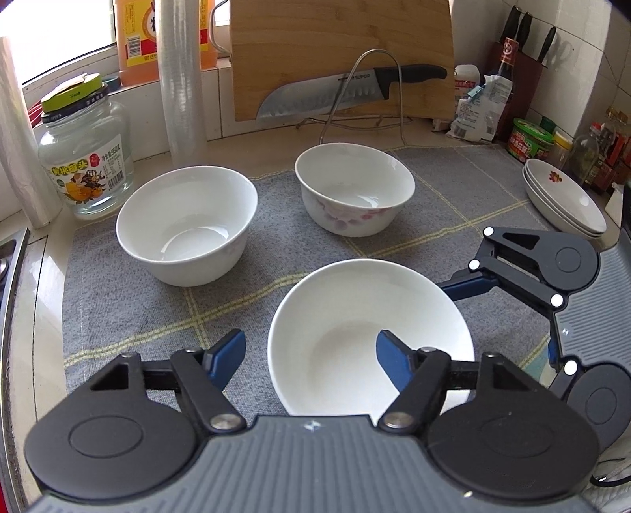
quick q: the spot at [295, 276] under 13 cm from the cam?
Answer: no
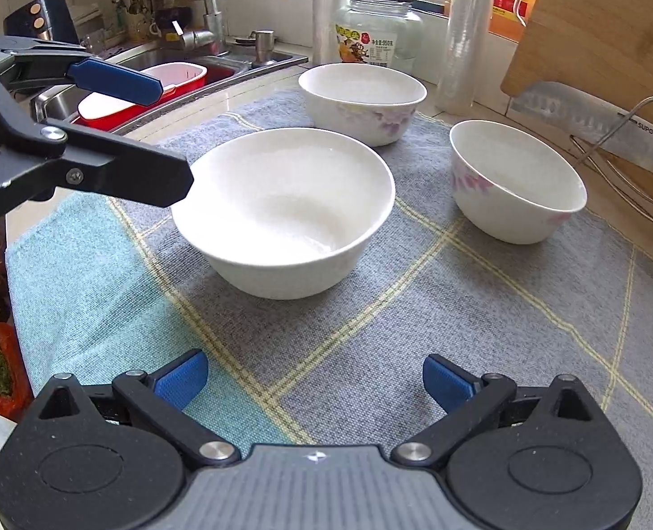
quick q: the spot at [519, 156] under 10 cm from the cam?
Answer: no
